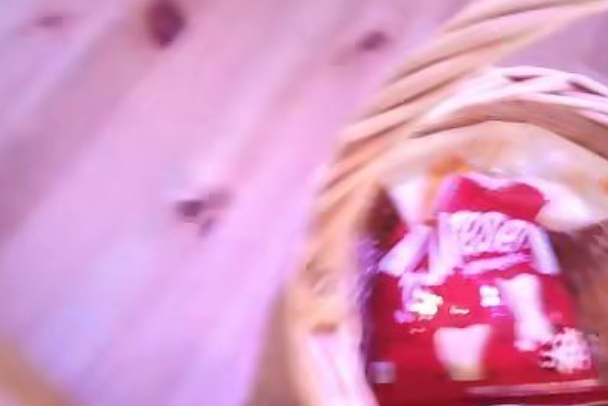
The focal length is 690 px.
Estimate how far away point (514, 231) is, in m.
0.321
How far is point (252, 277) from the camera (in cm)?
37.7
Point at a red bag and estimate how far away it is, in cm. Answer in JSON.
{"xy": [470, 319], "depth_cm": 31.0}
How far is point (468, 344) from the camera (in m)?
0.310
